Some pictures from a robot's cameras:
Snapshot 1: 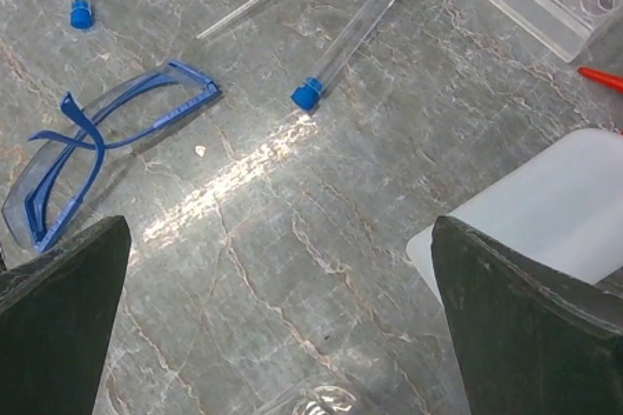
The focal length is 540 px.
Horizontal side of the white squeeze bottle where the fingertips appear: left
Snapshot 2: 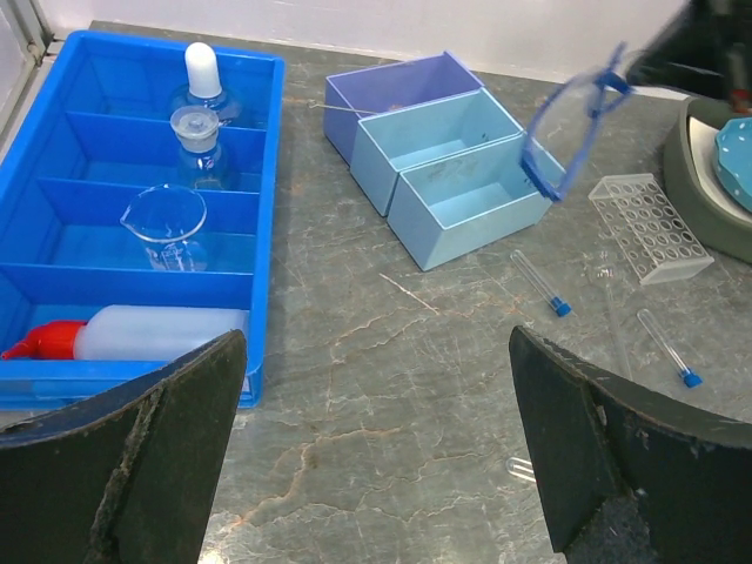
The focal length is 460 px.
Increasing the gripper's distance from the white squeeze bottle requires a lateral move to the right.
